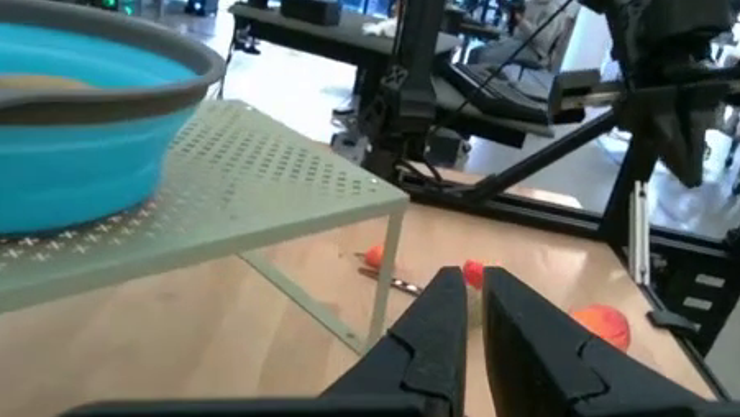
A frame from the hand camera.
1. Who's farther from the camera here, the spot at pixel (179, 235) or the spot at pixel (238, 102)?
The more distant is the spot at pixel (238, 102).
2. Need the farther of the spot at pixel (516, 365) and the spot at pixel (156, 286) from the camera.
The spot at pixel (156, 286), I'd say.
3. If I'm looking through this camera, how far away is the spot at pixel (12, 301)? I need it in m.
The spot at pixel (12, 301) sits about 0.227 m away.
